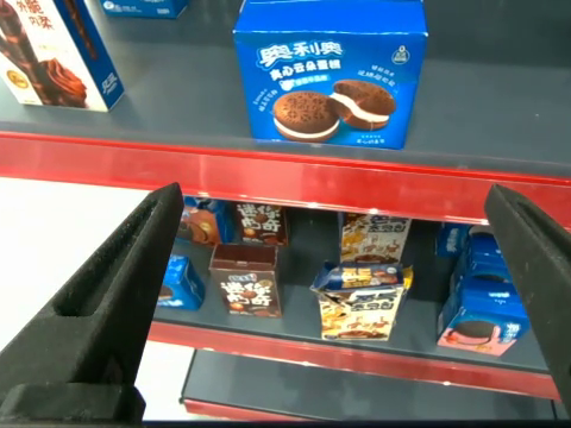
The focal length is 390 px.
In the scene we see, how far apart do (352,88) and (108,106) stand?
0.676 feet

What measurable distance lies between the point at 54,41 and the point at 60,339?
289 mm

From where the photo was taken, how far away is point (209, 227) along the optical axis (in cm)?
66.9

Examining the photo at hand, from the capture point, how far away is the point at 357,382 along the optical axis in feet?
2.717

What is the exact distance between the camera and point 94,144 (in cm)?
29.7

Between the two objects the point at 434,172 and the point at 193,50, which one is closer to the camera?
the point at 434,172

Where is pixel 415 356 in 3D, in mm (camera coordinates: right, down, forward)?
(194, 211, 565)

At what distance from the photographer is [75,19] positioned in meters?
0.287

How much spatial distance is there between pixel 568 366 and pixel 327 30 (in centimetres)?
18.8

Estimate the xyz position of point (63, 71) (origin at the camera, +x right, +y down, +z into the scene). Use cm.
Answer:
(-17.0, -10.9, 30.7)

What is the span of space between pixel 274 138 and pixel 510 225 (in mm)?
184

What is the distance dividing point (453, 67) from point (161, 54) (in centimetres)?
26.5

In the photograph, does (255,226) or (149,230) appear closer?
(149,230)

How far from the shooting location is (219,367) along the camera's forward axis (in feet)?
2.881

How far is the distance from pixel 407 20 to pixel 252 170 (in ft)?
0.435

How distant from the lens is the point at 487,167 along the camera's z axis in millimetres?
237

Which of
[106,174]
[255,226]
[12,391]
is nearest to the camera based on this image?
[12,391]

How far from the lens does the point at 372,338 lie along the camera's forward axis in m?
0.582

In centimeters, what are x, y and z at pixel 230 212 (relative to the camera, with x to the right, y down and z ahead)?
(-9.5, -0.3, 68.0)

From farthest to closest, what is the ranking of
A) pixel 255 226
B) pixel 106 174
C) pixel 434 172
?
1. pixel 255 226
2. pixel 106 174
3. pixel 434 172

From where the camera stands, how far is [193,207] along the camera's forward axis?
0.644 m

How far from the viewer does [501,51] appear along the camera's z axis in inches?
12.96

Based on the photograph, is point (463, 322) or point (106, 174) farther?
point (463, 322)
